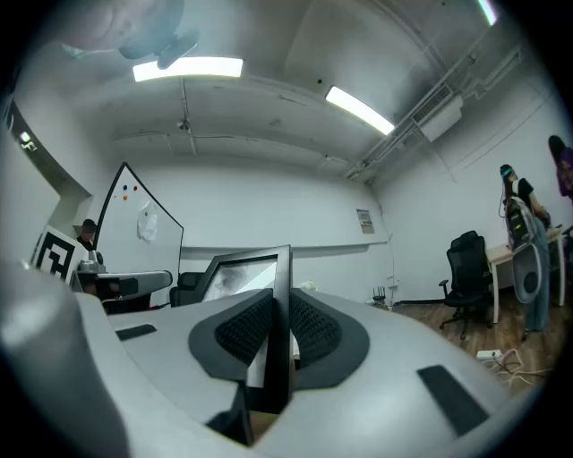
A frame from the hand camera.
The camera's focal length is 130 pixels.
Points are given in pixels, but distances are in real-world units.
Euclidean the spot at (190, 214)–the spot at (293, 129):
2.09 metres
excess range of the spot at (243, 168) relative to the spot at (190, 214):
0.51 metres
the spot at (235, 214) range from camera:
1.83 metres
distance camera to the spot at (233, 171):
2.06 metres
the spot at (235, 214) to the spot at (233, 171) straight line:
0.78 metres
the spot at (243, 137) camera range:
1.76 metres
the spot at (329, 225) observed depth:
2.27 metres
